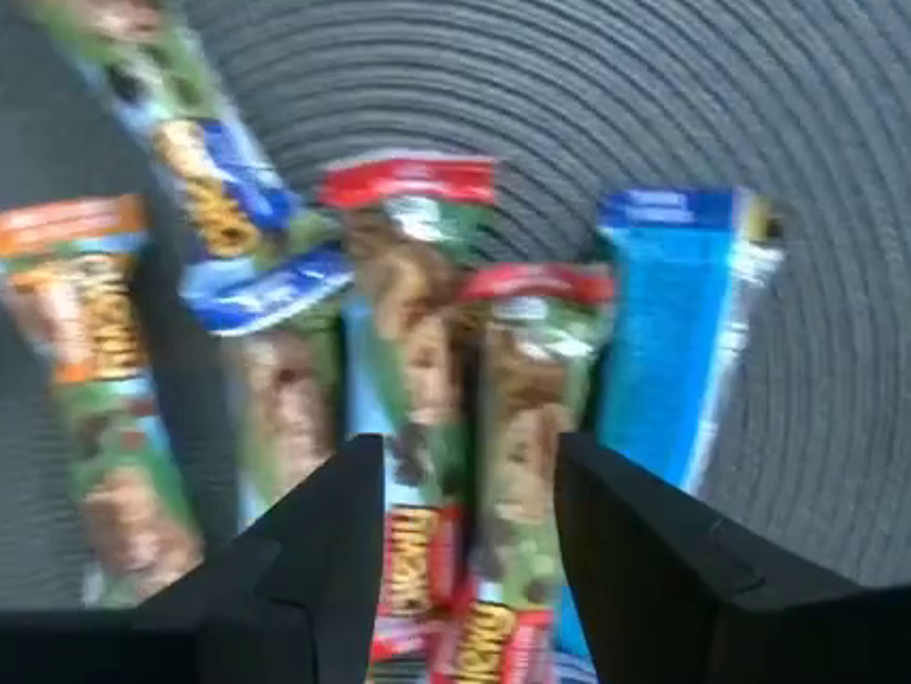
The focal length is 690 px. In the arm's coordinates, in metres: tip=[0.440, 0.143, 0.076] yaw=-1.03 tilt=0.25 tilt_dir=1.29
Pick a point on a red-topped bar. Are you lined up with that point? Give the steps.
Red-topped bar: at (516, 391)
Going straight down, the gripper lands at: (489, 376)
Error right in the picture ≈ 0.007 m
Error up in the picture ≈ -0.003 m
Picture right, in the arm's axes = (cos(yaw), sin(yaw)) = (cos(-1.03), sin(-1.03)) = (0.515, -0.857)
Picture up, in the arm's axes = (-sin(yaw), cos(yaw)) = (0.857, 0.515)
Move = error right * picture right + error up * picture up = 0.007 * (0.515, -0.857) + (-0.003) * (0.857, 0.515) = (0.001, -0.008) m
Goal = tip + move = (0.440, 0.143) + (0.001, -0.008) = (0.441, 0.135) m
Distance to move = sqrt(0.001^2 + (-0.008)^2) = 0.008 m
Lined up (within 0.02 m)? 0.008 < 0.02, so yes
